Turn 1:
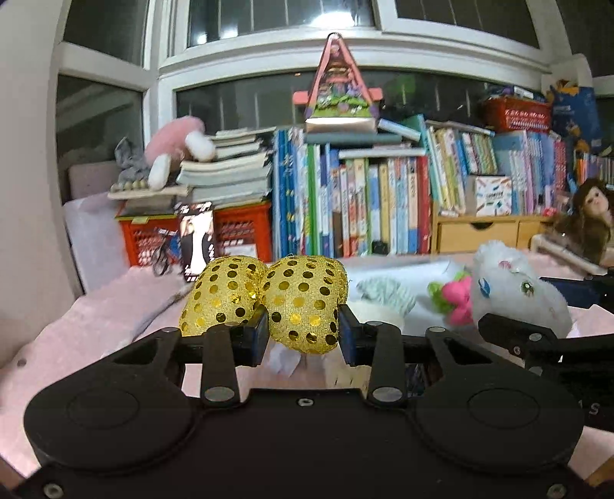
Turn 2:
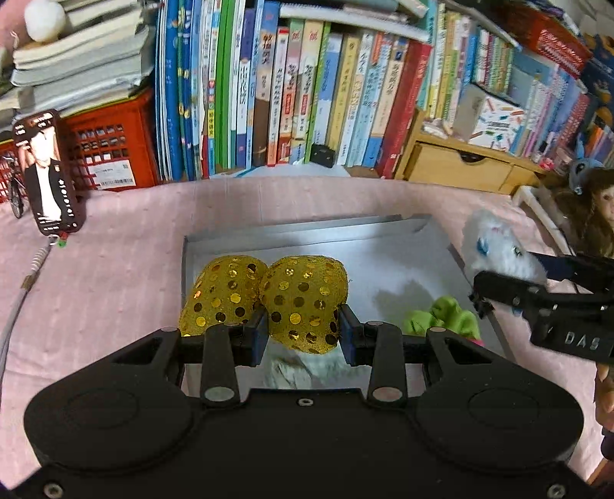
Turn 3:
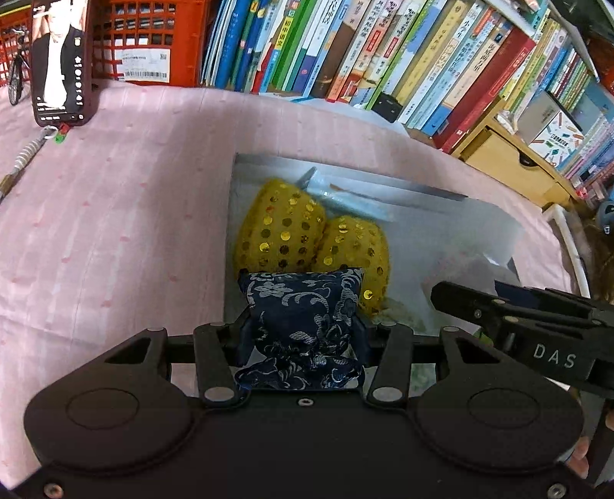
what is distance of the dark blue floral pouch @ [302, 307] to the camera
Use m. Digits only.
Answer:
0.129
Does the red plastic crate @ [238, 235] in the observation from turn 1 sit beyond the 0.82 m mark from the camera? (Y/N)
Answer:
N
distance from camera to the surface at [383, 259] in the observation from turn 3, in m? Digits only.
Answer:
0.183
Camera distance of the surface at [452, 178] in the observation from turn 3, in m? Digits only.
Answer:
0.342
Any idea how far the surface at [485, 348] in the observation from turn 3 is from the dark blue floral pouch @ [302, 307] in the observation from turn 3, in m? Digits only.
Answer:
0.081
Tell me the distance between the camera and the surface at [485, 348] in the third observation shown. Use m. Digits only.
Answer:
0.074
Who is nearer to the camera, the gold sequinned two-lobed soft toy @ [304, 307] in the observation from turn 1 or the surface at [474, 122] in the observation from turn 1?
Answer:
gold sequinned two-lobed soft toy @ [304, 307] in the observation from turn 1
